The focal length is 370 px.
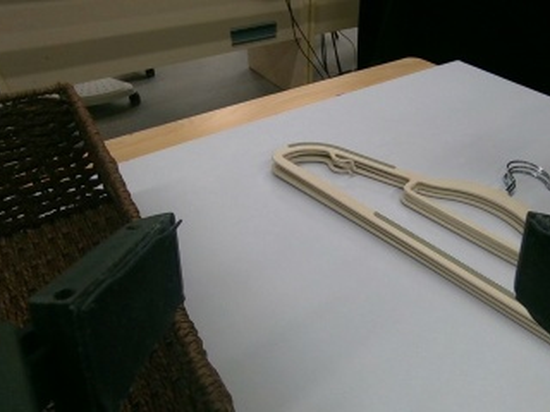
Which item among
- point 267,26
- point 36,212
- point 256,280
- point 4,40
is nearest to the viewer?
point 256,280

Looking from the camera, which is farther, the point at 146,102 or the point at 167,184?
the point at 146,102

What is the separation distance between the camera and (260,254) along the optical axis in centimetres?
32.5

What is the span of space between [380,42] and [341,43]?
27.44 inches

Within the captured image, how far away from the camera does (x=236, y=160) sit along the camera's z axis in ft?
1.43

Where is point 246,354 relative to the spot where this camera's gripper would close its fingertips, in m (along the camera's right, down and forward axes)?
(-0.039, 0.094, 0.145)

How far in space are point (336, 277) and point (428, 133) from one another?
0.896 ft

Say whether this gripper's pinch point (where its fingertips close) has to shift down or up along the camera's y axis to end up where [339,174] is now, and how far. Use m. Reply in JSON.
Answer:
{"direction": "up", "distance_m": 0.043}

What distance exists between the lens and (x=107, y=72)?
4.468ft

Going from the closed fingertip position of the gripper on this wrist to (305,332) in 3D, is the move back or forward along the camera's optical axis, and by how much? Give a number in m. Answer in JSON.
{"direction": "forward", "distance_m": 0.155}

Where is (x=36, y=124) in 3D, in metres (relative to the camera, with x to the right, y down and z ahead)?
(-0.190, -0.066, 0.317)

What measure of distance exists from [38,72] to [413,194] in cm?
133.1

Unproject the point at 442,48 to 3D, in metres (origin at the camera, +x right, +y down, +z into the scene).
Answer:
(0.540, -0.507, 1.151)

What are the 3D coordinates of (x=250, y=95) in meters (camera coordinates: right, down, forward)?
(-0.122, -0.566, 1.924)

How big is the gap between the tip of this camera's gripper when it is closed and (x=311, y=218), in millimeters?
245

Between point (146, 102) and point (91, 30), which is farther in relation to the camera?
point (146, 102)

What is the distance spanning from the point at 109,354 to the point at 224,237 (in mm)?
274

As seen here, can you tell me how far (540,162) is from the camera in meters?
0.41

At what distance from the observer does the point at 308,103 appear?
579 millimetres

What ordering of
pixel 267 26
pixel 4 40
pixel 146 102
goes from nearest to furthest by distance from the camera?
pixel 4 40
pixel 267 26
pixel 146 102

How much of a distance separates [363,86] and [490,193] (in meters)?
0.33

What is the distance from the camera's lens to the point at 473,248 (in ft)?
1.04

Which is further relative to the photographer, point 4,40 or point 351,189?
point 4,40

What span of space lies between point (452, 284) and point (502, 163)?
20.6cm

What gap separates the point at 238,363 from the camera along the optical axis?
0.829 ft

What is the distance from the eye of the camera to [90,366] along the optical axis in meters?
0.06

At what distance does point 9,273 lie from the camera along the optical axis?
1.025 feet
